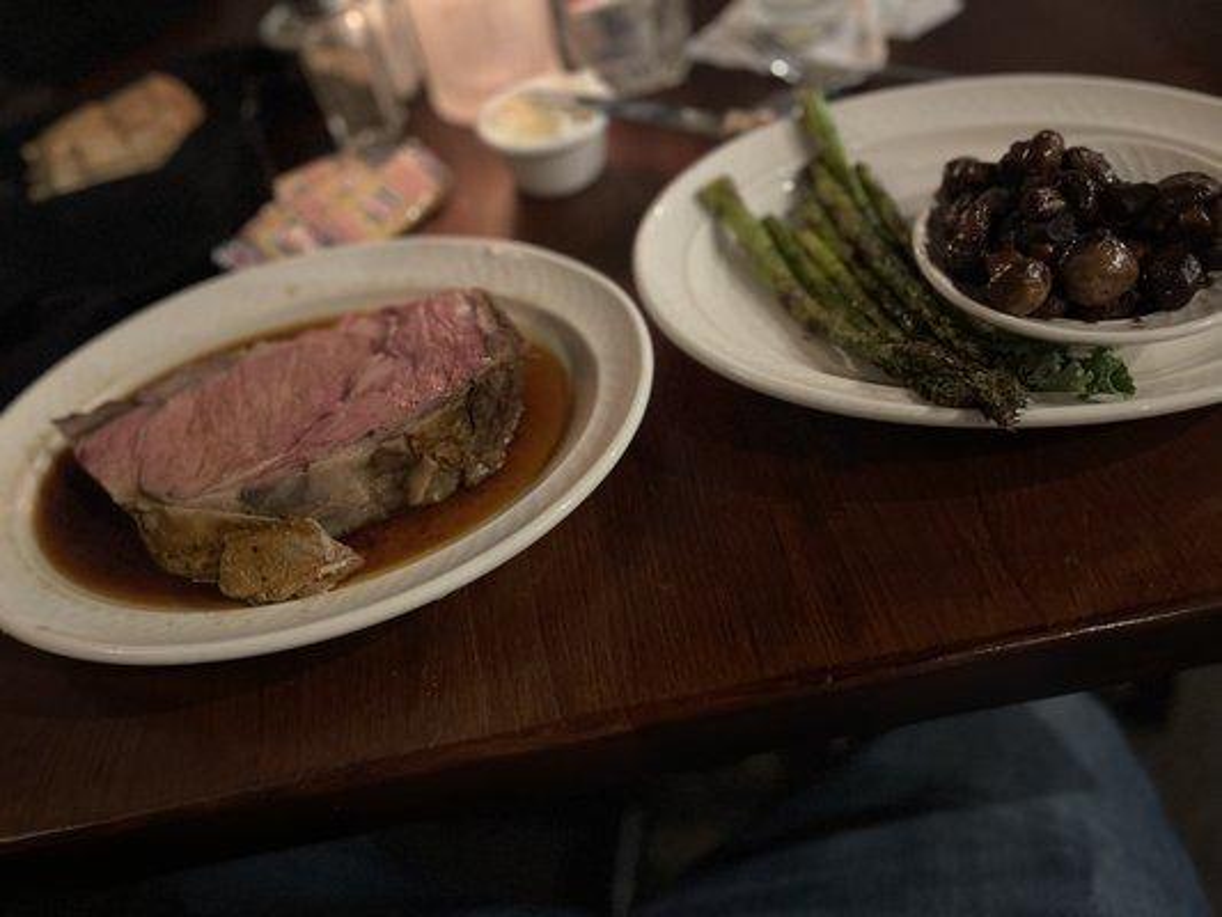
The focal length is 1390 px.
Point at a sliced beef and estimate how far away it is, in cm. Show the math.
Position in the image: (310, 439)
Edge pixels: (127, 507), (521, 356)
Size in the image = √((521 - 127)² + (507 - 356)²) = 422 px
True size ≈ 16.8 cm
Depth = focal length × true size / size in the image = 1390 × 16.8 / 422 = 55.3 cm
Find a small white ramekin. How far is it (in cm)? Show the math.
Position in the image: (551, 154)
Edge pixels: (475, 131), (601, 168)
Size in the image = √((601 - 475)² + (168 - 131)²) = 131 px
True size ≈ 6.6 cm
Depth = focal length × true size / size in the image = 1390 × 6.6 / 131 = 70.0 cm
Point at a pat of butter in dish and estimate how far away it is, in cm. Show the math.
Position in the image: (535, 120)
Edge pixels: (484, 122), (592, 115)
Size in the image = √((592 - 484)² + (122 - 115)²) = 108 px
True size ≈ 5.6 cm
Depth = focal length × true size / size in the image = 1390 × 5.6 / 108 = 72.1 cm
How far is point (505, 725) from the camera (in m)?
0.475
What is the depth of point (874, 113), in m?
0.641
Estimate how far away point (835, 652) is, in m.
0.472
